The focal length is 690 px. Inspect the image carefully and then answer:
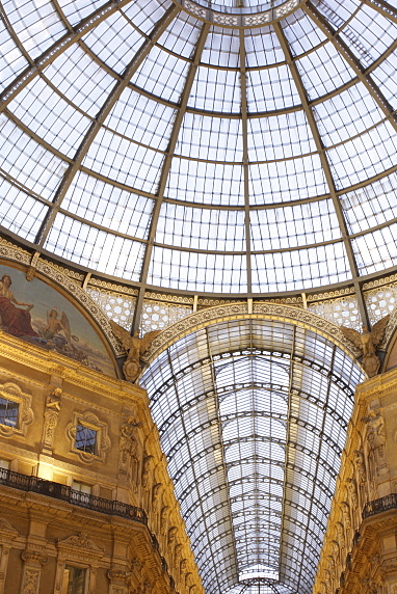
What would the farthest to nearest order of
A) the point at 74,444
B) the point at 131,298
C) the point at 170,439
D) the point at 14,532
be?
the point at 170,439 → the point at 131,298 → the point at 74,444 → the point at 14,532

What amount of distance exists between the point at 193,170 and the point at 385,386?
1738 centimetres

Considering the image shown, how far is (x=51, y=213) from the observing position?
39.1 m

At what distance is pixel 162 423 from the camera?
5288 centimetres

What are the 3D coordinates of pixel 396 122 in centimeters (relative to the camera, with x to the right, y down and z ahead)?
(1091, -960, 3841)

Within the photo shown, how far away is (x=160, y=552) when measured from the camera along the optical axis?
1677 inches

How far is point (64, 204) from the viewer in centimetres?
4006

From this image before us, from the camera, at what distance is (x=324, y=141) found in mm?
41216

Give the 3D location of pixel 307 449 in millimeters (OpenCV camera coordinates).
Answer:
(9816, 13784, 61530)

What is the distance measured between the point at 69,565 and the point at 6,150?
69.3 ft

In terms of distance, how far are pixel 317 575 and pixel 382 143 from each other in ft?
152

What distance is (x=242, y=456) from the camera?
66.7 metres

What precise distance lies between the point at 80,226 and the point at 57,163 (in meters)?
3.63

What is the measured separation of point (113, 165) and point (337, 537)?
104 ft

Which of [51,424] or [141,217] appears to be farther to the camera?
[141,217]

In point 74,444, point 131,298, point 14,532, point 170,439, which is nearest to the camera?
point 14,532

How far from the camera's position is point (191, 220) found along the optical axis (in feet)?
142

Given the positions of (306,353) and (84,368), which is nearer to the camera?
(84,368)

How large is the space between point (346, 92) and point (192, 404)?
2595 cm

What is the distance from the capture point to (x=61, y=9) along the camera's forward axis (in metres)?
35.8

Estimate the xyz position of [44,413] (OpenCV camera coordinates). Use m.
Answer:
(-7.36, 5.63, 33.51)

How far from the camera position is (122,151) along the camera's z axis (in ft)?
134

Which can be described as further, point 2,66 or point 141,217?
point 141,217
